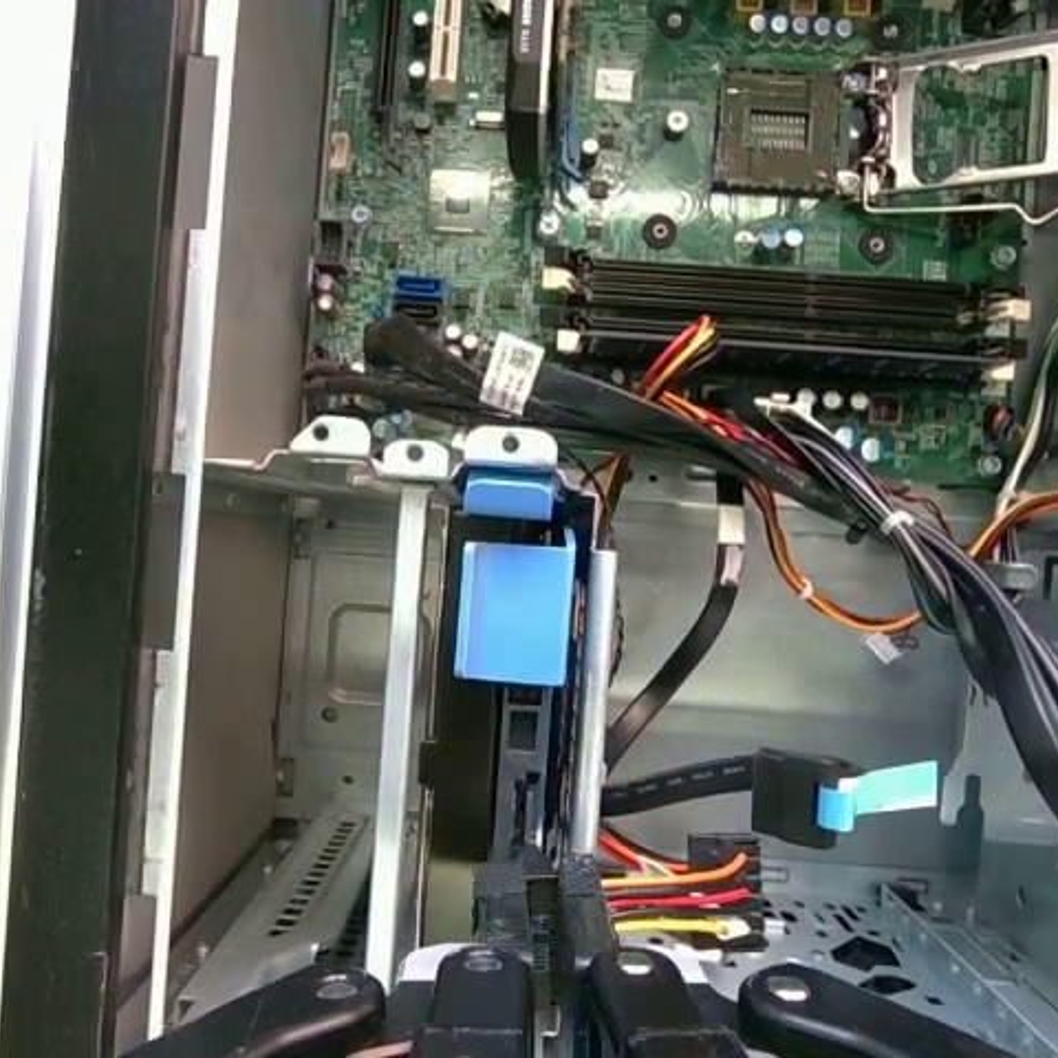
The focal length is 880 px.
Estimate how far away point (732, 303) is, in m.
0.294
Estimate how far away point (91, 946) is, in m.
0.151
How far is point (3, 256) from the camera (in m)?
0.330
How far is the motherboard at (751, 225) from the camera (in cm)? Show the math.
True span ≈ 24.4 cm
Endpoints: (320, 195), (1021, 245)
Span in the image = √((1021 - 320)² + (245 - 195)²) = 703 px
Depth = focal length × true span / span in the image = 880 × 24.4 / 703 = 30.5 cm
